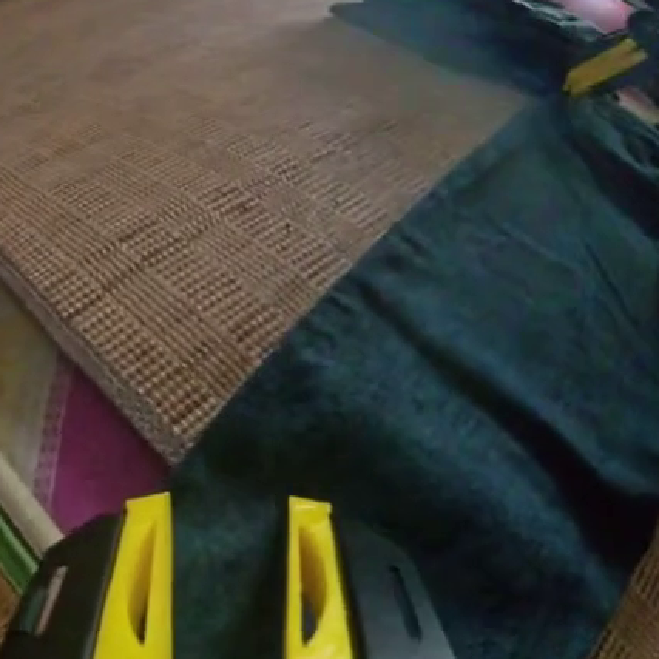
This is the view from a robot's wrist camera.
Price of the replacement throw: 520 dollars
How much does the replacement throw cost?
520 dollars

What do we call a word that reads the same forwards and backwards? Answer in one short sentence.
It is called a palindrome.

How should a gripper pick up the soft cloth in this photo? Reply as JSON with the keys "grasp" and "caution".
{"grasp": "Pinch a raised fold or a loose edge of the cloth between the two fingers and lift slowly.", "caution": "Avoid catching the textured surface underneath along with the cloth."}

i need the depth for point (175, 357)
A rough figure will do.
294 millimeters

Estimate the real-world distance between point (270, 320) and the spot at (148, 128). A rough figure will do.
314 millimeters

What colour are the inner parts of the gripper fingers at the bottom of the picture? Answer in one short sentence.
They are bright yellow.

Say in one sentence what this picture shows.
A gripper is held over a soft, dark cloth that lies partly across a brown surface with a woven-looking texture.

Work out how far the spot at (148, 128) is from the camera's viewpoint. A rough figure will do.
471 millimeters

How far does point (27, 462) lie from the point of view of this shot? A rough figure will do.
243 millimeters

